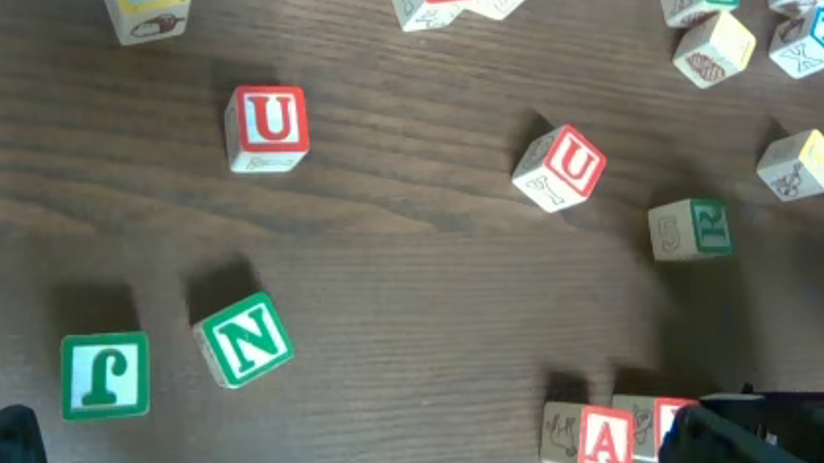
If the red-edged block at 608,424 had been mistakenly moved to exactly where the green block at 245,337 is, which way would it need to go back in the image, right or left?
Right

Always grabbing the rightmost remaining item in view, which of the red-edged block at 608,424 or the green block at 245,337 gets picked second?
The green block

